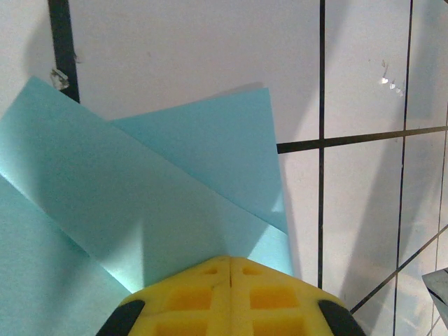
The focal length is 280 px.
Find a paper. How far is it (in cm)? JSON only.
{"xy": [142, 217], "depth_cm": 7.5}
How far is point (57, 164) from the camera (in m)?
0.061
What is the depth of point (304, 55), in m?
0.111
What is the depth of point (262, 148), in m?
0.101
